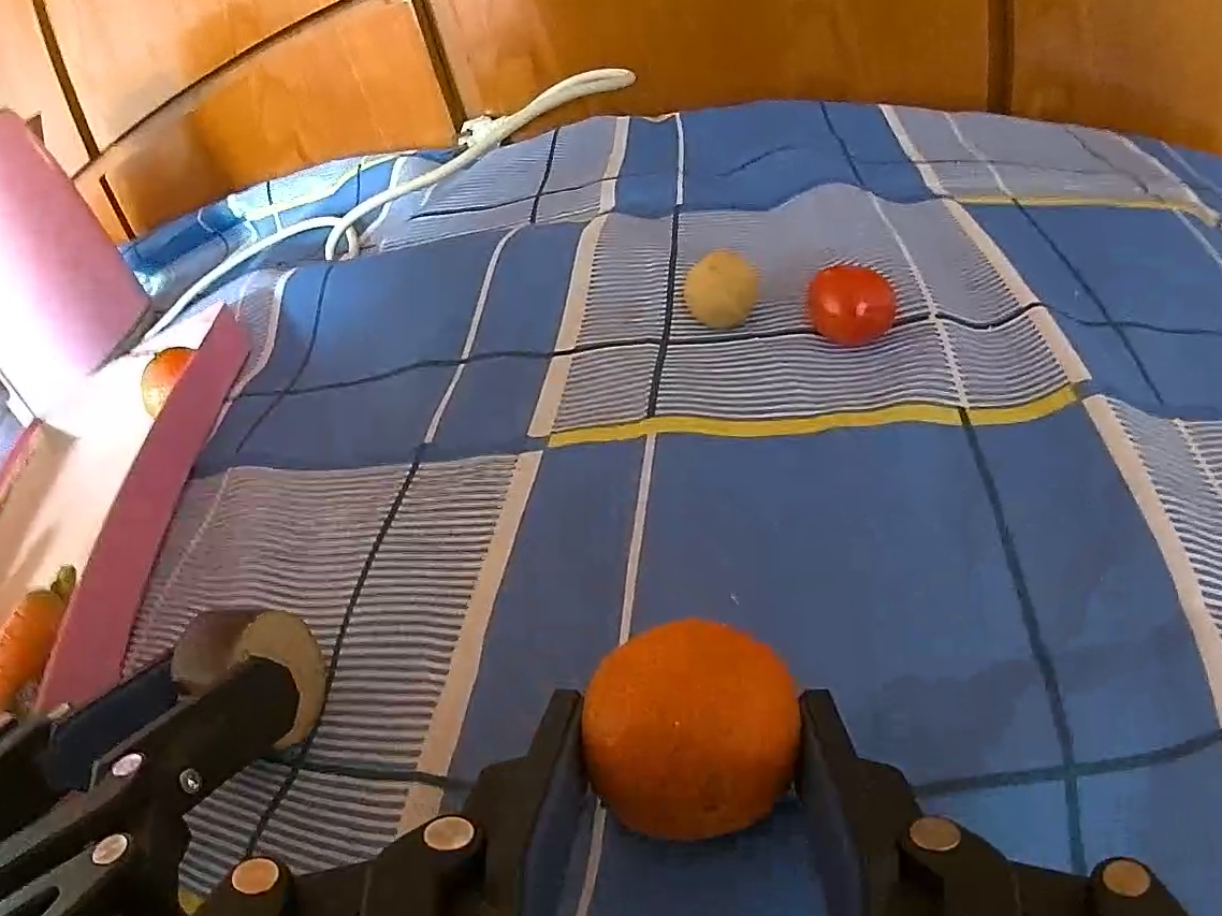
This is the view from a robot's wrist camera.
The position of the tomato near column 849, row 303, relative to the blue checked cloth near column 1172, row 540 in the camera's left/right, up/down and forward/back directions, is 6.9 cm left, 7.5 cm up and 6.5 cm forward.
The photo shows the orange near column 694, row 704, relative to the blue checked cloth near column 1172, row 540, on the left.
The vertical direction in the picture that takes the tomato near column 849, row 303 to the orange near column 694, row 704 is down.
the on-screen vertical direction for getting the yellowish round fruit near column 717, row 284 to the blue checked cloth near column 1172, row 540 is down
Left/right direction to push the yellowish round fruit near column 717, row 284 to the blue checked cloth near column 1172, row 540: right.
